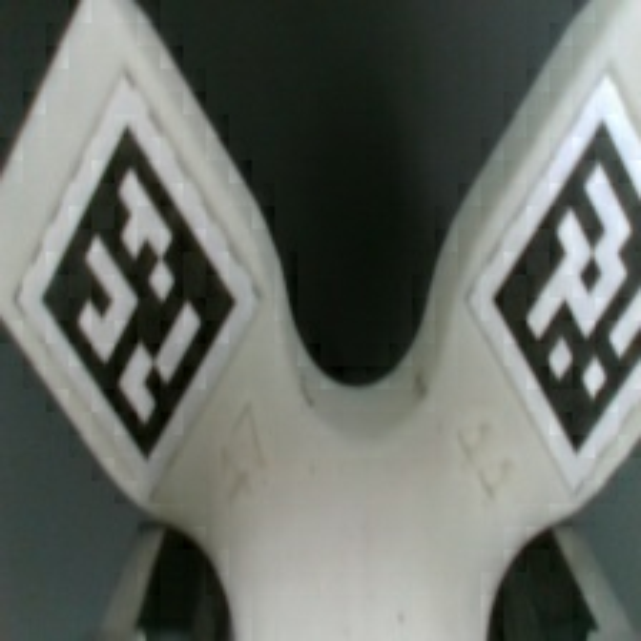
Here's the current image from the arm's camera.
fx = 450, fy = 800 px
Q: Give the 3D distance separating the black-and-white tag near x=138, y=273 and the point at x=444, y=210.
A: ~7.1 cm.
Q: farther from camera: the black-and-white tag near x=138, y=273 than the point at x=304, y=221?
A: No.
Q: From this vantage point, how far off is the point at x=593, y=570?
A: ~7.0 cm.
Q: Report the point-to-point distance between the point at x=579, y=490 and the point at x=553, y=72.
A: ~3.5 cm.
Q: the depth at the point at x=473, y=273?
A: ~6.3 cm.
